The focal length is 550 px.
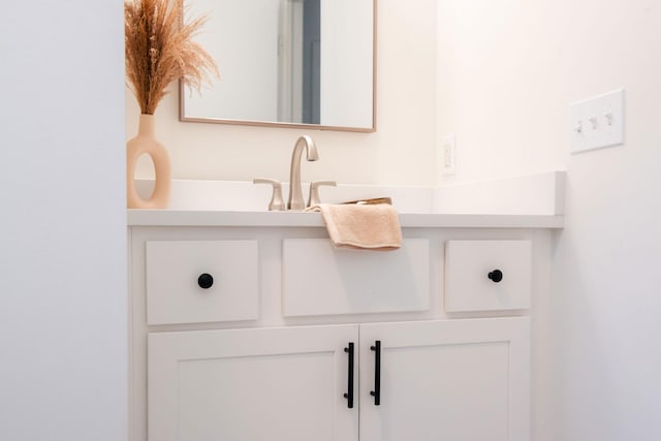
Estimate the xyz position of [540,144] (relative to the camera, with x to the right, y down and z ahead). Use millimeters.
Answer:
(516, -188, 1353)

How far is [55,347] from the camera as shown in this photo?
74 centimetres

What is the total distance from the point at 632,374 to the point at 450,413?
14.8 inches

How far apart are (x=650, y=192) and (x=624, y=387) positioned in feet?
1.29

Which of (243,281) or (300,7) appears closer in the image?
(243,281)

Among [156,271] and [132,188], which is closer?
[156,271]

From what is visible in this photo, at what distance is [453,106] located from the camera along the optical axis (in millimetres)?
1746

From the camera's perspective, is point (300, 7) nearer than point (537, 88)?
No

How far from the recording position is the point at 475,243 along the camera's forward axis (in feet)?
4.08

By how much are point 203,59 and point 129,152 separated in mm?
339

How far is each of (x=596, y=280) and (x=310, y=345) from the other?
0.63 meters

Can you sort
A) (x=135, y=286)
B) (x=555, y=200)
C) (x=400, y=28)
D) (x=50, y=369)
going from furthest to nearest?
(x=400, y=28) > (x=555, y=200) > (x=135, y=286) > (x=50, y=369)

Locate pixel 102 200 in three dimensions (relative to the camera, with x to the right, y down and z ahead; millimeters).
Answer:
(-311, -27, 752)

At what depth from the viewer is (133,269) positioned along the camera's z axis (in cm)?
105

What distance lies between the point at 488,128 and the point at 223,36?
0.82 meters

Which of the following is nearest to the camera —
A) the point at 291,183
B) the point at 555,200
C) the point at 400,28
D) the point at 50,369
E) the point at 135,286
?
the point at 50,369

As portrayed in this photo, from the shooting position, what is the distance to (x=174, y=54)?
1.36 meters

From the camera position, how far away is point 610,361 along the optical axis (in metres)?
1.14

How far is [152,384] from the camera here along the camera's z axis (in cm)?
105

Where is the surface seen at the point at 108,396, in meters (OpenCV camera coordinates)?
(-0.31, 0.24, 0.77)

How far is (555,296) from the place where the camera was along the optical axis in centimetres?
130

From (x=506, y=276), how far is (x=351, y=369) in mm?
422

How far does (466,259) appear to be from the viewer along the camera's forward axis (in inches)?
48.6
